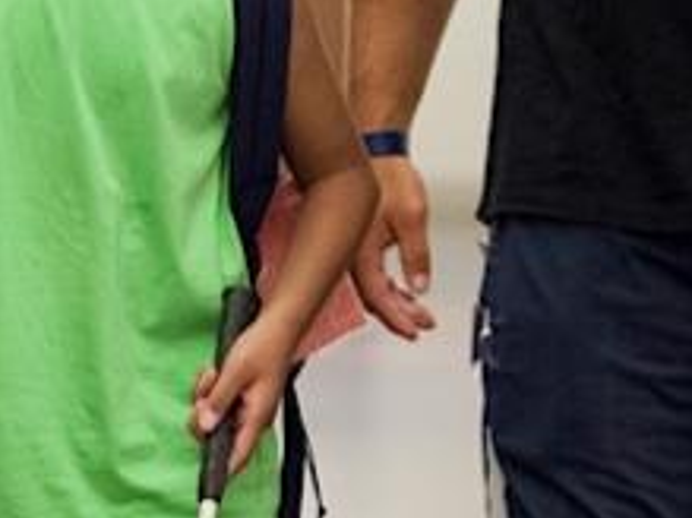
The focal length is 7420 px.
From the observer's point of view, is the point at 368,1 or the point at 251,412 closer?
the point at 251,412

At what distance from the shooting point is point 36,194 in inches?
195

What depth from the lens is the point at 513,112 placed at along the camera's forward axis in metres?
5.57

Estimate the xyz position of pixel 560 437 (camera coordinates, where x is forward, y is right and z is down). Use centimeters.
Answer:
(547, 16, 13)

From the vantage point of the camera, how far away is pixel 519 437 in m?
5.53

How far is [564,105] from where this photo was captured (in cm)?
548

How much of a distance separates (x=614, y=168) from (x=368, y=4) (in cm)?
47

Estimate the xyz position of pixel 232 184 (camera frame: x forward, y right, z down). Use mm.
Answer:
(5107, -78, -51)

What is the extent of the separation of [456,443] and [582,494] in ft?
28.8

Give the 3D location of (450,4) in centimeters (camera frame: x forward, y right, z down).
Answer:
(589, 8, -20)

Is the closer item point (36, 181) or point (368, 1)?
point (36, 181)

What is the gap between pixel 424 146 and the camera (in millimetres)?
24946

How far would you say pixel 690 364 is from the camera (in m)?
5.41

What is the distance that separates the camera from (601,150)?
5435 millimetres

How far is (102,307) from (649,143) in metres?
0.62

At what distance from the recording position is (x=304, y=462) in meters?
5.30

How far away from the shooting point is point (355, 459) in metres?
13.7

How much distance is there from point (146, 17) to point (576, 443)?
2.06 ft

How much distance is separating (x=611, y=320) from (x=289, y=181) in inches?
11.9

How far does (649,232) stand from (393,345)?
1212 centimetres
